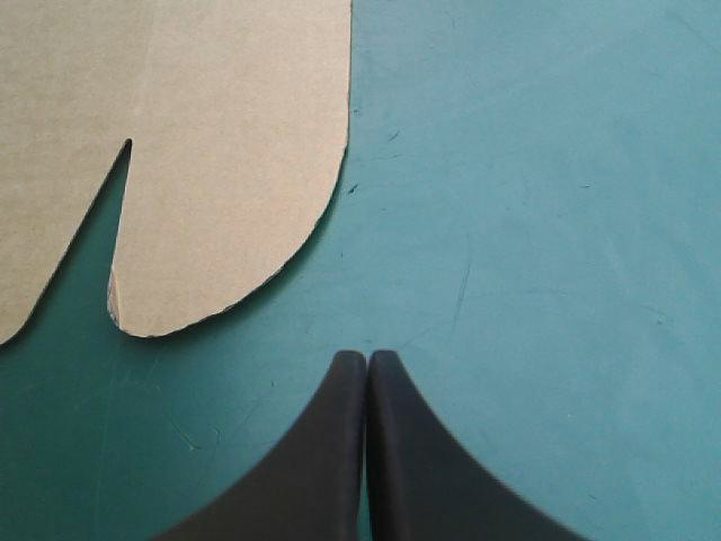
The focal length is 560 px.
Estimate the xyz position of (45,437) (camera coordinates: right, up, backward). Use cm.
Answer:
(-12.0, -7.4, -21.5)

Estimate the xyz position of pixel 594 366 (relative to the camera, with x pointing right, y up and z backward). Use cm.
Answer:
(9.1, -4.7, -21.7)

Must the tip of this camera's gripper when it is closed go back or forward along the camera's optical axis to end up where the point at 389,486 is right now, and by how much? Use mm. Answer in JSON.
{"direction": "back", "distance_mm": 50}

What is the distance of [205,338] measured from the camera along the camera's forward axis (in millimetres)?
227

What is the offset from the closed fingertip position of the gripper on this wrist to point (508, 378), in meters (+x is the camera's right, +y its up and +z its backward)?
(0.056, -0.020, -0.094)

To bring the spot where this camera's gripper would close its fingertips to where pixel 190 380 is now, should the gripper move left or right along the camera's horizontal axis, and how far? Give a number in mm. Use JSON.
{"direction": "left", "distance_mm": 68}

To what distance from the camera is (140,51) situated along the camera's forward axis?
0.279m

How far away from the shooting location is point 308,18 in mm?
284

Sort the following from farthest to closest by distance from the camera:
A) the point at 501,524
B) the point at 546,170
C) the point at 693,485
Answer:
the point at 546,170 > the point at 693,485 > the point at 501,524

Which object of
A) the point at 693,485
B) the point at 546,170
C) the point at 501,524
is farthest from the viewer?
the point at 546,170

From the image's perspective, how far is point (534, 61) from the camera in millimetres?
269

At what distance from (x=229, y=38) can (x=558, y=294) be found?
7.81 inches

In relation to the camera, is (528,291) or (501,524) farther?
(528,291)

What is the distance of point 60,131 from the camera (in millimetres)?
265

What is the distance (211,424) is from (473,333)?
0.108 meters

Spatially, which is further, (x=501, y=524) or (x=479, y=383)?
(x=479, y=383)

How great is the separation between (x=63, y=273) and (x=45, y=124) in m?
0.078

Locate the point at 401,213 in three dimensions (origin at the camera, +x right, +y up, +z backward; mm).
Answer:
(19, 13, -243)

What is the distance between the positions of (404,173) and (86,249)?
14.3cm

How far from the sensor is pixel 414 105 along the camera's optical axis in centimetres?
26.3

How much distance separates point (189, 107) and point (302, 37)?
6.6cm

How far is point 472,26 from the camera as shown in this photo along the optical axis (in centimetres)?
27.8

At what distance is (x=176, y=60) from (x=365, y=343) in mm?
169

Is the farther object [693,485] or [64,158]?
[64,158]

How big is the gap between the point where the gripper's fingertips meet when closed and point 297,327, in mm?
107

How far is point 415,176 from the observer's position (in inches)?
9.82

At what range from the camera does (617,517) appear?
0.198 m
